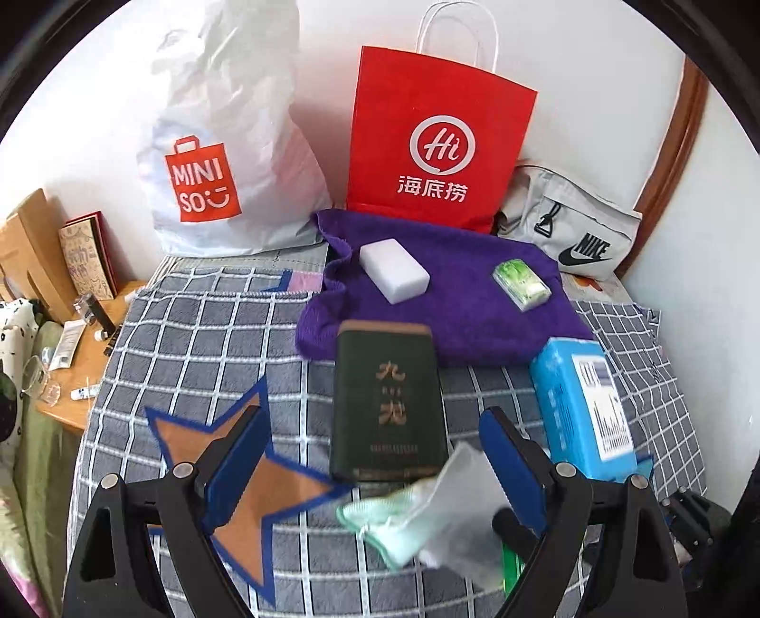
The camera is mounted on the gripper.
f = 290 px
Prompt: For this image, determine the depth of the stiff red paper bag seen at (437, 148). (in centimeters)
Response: 31.1 cm

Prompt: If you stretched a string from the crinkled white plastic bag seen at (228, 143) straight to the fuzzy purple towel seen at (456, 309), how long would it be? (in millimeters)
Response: 312 mm

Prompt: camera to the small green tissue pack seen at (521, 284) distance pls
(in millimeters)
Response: 361 mm

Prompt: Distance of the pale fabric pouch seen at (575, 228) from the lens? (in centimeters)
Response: 38.3 cm

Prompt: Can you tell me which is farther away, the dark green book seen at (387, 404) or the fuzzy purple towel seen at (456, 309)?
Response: the fuzzy purple towel

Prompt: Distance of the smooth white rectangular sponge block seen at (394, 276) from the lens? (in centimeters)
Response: 31.9 cm

